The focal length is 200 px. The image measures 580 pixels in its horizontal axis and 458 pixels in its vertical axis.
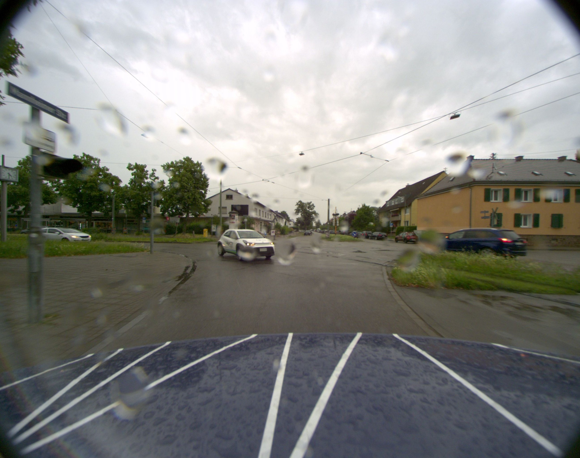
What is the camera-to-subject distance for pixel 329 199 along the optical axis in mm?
33261

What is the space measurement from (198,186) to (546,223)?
43.4m

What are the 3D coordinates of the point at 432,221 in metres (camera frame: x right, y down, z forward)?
(19.90, -1.41, 28.67)

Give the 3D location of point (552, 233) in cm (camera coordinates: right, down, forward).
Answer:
(2795, 25, 2176)

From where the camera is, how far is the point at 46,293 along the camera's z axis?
5.12 meters

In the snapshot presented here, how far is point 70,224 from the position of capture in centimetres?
4114

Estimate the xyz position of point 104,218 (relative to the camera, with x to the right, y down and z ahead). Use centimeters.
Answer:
(-3671, -249, 3999)

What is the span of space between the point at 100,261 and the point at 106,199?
33.7m

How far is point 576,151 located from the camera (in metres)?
40.8

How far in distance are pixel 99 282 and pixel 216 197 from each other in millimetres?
37812

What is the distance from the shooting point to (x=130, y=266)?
8.88 m

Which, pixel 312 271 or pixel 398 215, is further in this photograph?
pixel 398 215

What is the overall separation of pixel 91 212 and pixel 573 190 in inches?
2550

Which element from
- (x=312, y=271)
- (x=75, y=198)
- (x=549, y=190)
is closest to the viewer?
(x=312, y=271)

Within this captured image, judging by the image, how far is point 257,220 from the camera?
44.2 meters

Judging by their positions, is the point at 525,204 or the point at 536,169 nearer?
the point at 525,204

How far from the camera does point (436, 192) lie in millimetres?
27473

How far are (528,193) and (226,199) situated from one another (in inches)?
1716

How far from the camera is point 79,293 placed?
520 centimetres

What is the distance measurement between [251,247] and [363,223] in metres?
54.2

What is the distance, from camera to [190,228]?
37252 millimetres

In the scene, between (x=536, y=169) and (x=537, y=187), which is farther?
(x=536, y=169)

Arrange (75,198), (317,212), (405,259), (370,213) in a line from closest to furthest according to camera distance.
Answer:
1. (405,259)
2. (75,198)
3. (370,213)
4. (317,212)
